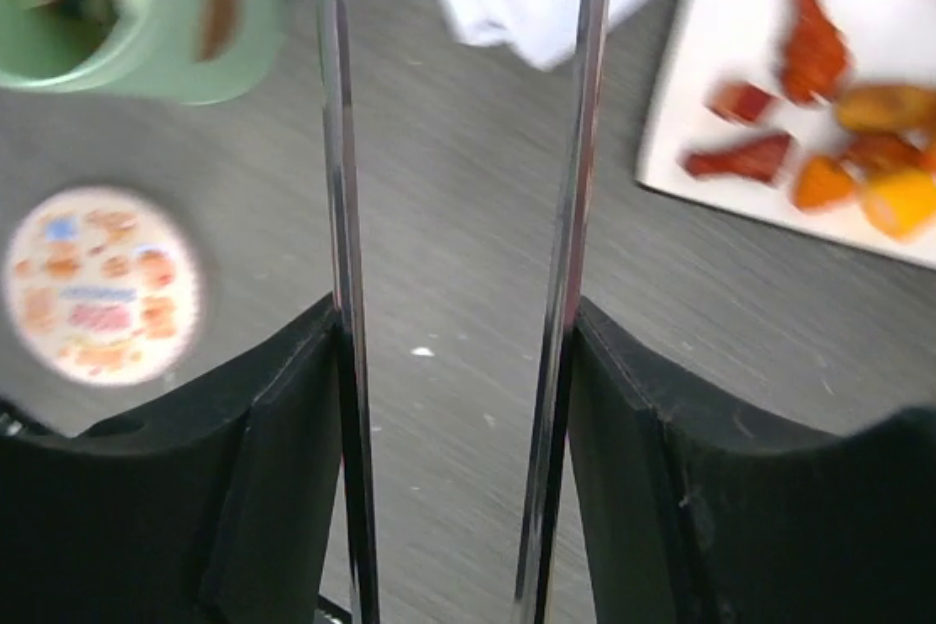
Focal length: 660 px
- Compared to the food @ (854, 128), which way vertically is the white plate @ (728, 19) in the image, down or up?
- up
- Can you tell if your hand is to the left of the white plate @ (728, 19)? (yes/no)
- yes
- Which lateral direction decreases the gripper's distance from the food @ (854, 128)?
- right
- Advancing 17 cm: do the gripper fingertips pass the white plate @ (728, 19)? (yes/no)
- no
- Does forward motion of 8.5 cm put the gripper's fingertips on the far side of the point level with the food @ (854, 128)? (yes/no)
- no
